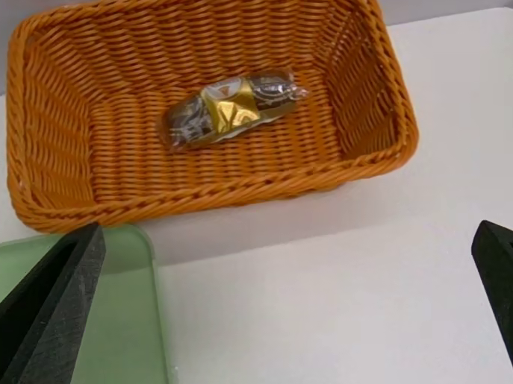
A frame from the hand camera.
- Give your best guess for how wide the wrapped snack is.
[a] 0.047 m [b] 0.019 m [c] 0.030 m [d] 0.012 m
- a
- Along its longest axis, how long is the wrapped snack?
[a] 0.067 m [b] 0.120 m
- b
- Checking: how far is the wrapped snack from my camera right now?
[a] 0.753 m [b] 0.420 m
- b
